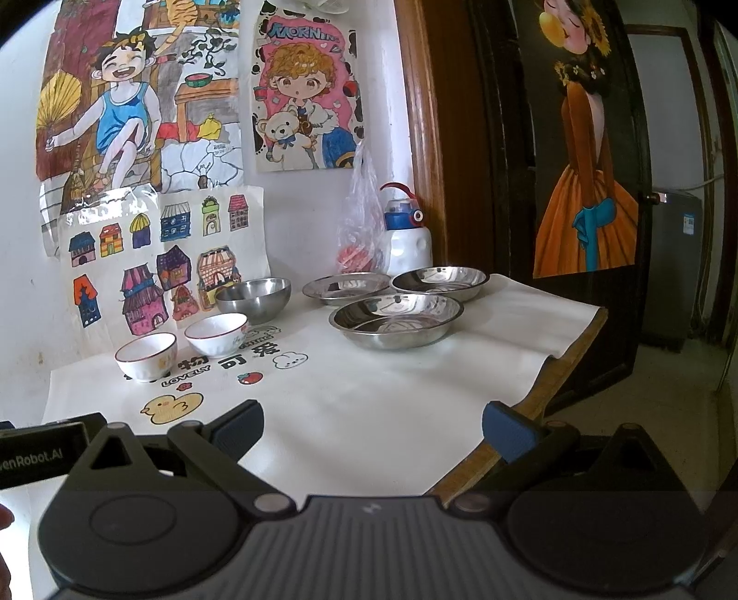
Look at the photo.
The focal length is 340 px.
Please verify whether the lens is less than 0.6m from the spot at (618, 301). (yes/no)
no
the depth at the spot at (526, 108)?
0.749m
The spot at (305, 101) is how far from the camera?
0.576m
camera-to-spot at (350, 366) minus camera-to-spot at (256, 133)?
-0.170m
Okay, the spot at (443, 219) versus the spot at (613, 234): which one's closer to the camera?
the spot at (443, 219)
